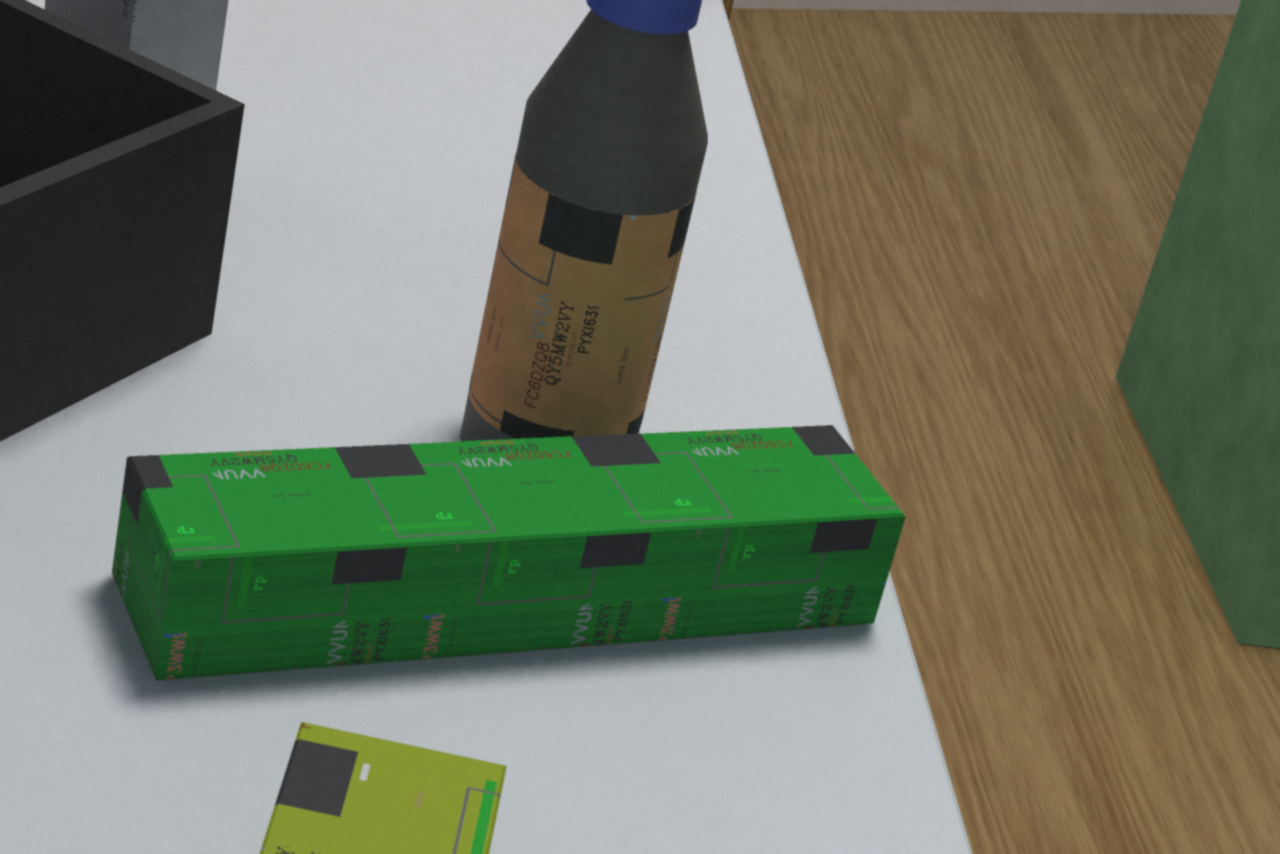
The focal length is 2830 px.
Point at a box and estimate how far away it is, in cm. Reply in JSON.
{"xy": [495, 546], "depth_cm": 70.2}
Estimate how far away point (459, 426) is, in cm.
81.5
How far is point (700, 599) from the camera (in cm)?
73.9
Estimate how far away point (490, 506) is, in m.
0.71
